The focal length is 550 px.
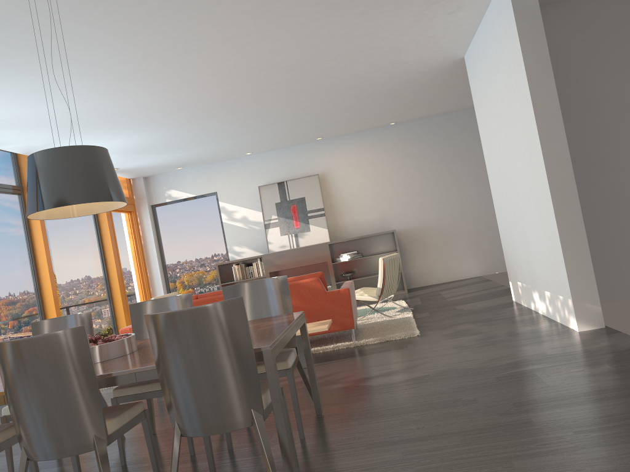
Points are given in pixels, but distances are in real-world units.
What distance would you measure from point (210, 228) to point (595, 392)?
344 inches

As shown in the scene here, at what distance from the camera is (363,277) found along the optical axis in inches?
394

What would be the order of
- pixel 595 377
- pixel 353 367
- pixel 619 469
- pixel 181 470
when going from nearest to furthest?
pixel 619 469, pixel 181 470, pixel 595 377, pixel 353 367

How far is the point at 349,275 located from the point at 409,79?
3.86m

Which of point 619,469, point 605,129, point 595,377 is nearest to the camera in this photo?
point 619,469

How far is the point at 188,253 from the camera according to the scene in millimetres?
11019

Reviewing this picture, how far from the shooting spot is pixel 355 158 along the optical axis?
10.6m

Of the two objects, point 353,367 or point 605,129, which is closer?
point 353,367

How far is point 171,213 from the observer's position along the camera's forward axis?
36.3 feet

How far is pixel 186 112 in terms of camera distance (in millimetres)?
7046

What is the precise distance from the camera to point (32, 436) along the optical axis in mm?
2512

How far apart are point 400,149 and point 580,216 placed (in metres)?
6.06

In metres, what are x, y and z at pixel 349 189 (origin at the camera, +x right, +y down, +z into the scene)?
(0.67, -0.81, 10.58)

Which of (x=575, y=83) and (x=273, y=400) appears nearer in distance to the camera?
(x=273, y=400)

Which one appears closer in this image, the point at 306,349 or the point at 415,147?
the point at 306,349

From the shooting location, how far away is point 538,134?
4669mm

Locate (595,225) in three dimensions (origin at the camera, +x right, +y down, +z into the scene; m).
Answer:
(2.88, -0.06, 5.60)

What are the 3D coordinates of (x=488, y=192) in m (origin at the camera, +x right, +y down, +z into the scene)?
(3.27, -0.73, 10.28)

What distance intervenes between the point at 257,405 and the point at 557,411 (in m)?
1.66

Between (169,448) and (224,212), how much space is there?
24.8ft

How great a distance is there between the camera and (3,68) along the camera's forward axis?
4.72 metres

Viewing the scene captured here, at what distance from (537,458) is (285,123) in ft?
22.9

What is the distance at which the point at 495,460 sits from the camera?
2514 mm
